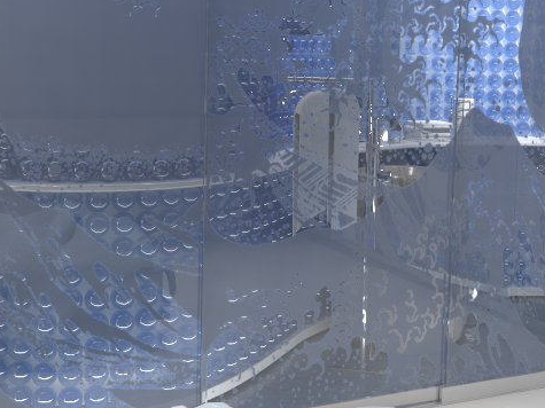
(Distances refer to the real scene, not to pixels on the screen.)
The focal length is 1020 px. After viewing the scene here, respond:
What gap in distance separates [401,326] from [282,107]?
1033 mm

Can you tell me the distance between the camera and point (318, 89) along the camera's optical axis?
3755mm

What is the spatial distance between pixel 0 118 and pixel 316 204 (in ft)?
3.87

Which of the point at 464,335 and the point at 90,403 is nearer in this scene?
the point at 90,403

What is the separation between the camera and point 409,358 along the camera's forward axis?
4.11m

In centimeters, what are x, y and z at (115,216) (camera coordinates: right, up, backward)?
(-53, -4, -354)

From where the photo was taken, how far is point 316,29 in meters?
3.71

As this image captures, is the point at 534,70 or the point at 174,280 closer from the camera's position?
the point at 174,280

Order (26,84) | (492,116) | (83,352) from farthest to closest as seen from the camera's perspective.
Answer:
(492,116)
(83,352)
(26,84)

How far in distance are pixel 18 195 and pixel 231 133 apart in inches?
29.6

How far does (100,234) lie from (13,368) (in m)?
0.52

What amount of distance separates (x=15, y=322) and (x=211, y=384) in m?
0.74

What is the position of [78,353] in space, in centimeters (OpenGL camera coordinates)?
(-65, -51, -356)

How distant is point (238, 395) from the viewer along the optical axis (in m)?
3.81

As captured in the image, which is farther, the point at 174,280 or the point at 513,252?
the point at 513,252

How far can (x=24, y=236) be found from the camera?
3.42 meters

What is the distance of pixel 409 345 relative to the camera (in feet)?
13.5

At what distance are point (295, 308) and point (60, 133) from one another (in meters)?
1.10

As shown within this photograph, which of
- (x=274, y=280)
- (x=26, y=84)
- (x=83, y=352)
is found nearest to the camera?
(x=26, y=84)

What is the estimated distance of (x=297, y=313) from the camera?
12.7 feet

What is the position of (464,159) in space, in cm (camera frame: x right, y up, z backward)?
(77, 18, -405)

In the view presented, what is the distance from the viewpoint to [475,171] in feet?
13.4

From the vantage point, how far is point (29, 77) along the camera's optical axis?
335cm
